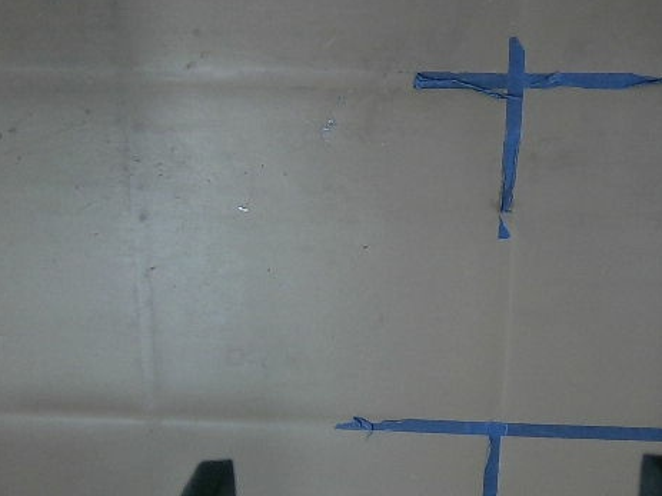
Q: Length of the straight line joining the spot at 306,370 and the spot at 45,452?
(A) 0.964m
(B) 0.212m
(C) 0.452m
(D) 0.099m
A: (B) 0.212m
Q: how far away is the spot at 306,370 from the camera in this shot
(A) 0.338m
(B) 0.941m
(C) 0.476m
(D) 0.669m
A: (C) 0.476m
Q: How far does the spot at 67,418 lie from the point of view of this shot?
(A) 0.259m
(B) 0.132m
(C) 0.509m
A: (C) 0.509m
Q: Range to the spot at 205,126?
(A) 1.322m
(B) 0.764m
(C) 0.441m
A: (C) 0.441m
